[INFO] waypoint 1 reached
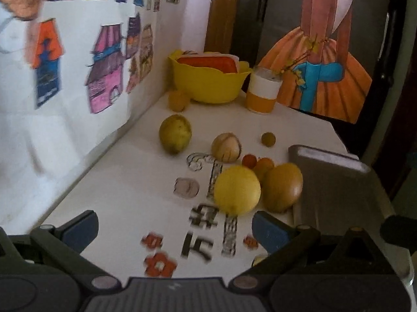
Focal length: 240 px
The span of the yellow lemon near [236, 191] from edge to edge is 2.3 inches.
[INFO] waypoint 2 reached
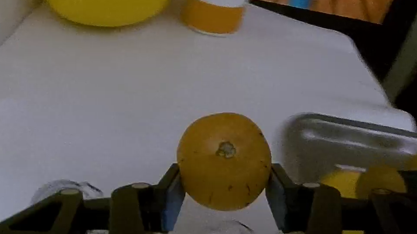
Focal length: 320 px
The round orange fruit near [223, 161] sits 5.6 inches from the camera.
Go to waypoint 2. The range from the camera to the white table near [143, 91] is 11.7 inches.
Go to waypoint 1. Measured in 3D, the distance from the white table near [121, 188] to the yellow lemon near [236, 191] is 5.6 inches.
